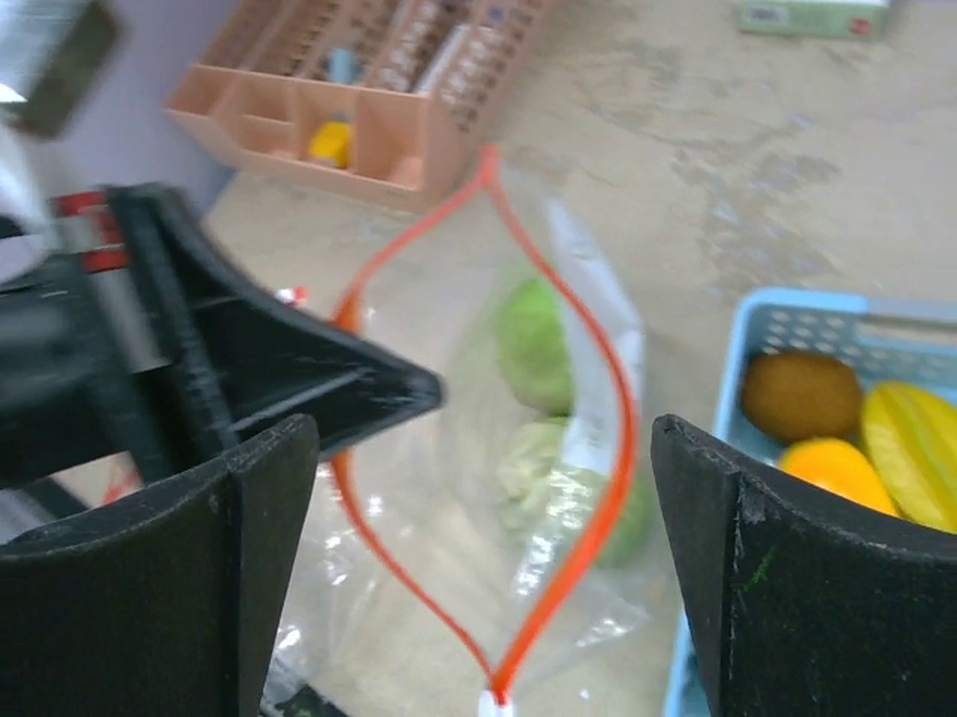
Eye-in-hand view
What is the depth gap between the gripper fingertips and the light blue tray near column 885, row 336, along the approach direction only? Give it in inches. Close to 5.6 inches.
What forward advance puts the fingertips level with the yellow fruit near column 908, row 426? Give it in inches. 3.8 inches forward.
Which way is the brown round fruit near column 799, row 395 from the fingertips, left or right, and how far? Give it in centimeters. 18.8 centimeters to the right, roughly.
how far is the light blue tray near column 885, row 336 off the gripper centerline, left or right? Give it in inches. Something like 9.1 inches to the right.
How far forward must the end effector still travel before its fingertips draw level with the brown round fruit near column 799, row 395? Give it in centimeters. Roughly 12.4 centimeters.
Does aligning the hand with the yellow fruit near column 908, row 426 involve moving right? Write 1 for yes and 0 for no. 1
